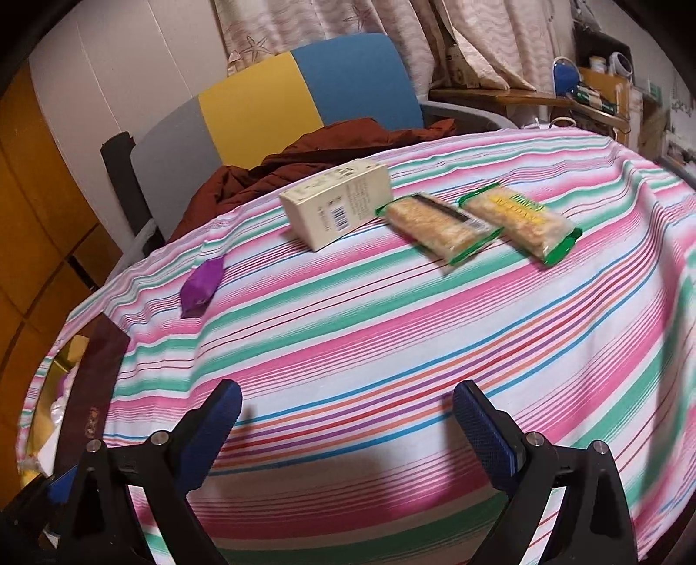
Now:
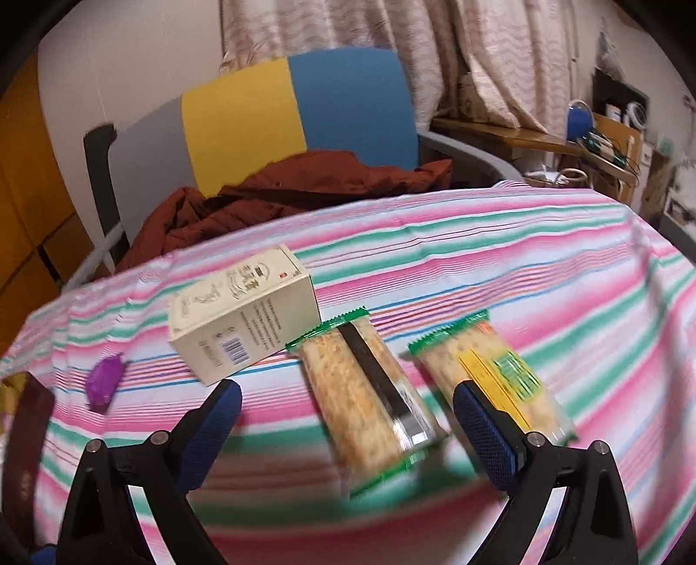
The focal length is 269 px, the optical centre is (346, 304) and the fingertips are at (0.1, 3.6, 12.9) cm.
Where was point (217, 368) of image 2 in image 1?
[327, 232]
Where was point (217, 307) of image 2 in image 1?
[327, 185]
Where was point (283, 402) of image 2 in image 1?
[383, 242]
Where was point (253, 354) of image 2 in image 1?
[351, 223]
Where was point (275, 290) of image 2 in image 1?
[367, 172]
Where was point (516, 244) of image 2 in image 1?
[514, 159]
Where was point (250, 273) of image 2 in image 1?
[343, 170]
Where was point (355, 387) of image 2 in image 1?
[433, 214]
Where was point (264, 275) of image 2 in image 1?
[354, 169]
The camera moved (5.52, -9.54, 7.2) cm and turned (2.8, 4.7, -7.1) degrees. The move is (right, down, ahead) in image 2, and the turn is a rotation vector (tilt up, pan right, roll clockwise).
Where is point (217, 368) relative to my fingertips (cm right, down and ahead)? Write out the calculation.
Same point in image 1: (327, 232)
Lens distortion: too large to triangulate
Estimated depth ≈ 15.7 cm
Right of the camera ≈ -8.4 cm
Down from the camera ≈ 4.2 cm
Offset = (right, down, depth) - fingertips = (-8.4, 4.2, 15.7) - (0.1, 3.6, 12.9) = (-8.5, 0.6, 2.8) cm
Is that point where the fingertips would close? no
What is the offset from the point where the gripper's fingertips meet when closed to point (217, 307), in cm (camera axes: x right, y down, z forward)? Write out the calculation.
Same point in image 1: (327, 185)
Lens distortion: too large to triangulate
Estimated depth ≈ 14.5 cm
Right of the camera ≈ -7.6 cm
Down from the camera ≈ 0.1 cm
Offset = (right, down, depth) - fingertips = (-7.6, 0.1, 14.5) - (0.1, 3.6, 12.9) = (-7.7, -3.5, 1.6) cm
Is that point where the fingertips would close? no
